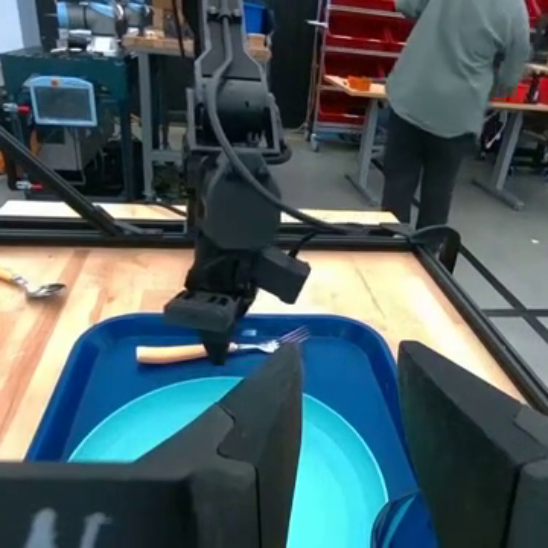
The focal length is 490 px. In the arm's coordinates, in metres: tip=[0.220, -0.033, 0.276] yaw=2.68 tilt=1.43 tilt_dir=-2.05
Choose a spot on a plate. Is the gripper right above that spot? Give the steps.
Plate: pixel (340, 487)
Spot straight below the gripper: below the image
Error right in the image ≈ 0.046 m
Error up in the image ≈ 0.183 m
Image right, in the arm's axes = (cos(yaw), sin(yaw)) = (cos(2.68), sin(2.68)) = (-0.895, 0.445)
Image up, in the arm's axes = (-sin(yaw), cos(yaw)) = (-0.445, -0.895)
Move = error right · image right + error up · image up = 0.046 · (-0.895, 0.445) + 0.183 · (-0.445, -0.895) = (-0.123, -0.143) m
Target = tip + move = (0.220, -0.033) + (-0.123, -0.143) = (0.097, -0.176) m
Length of the move = √((-0.123)² + (-0.143)²) = 0.189 m
Lined up (within 0.02 m)? 0.189 ≥ 0.02, so no
